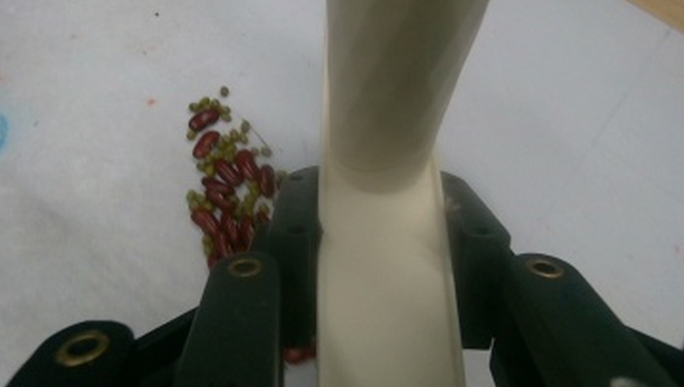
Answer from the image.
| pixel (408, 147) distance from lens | 4 inches |
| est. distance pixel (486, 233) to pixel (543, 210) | 6 inches |
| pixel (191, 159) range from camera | 7 inches |
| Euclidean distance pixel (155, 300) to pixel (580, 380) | 6 inches |
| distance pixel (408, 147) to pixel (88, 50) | 8 inches |
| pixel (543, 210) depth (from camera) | 8 inches |
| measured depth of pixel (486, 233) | 3 inches |
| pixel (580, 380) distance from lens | 2 inches |
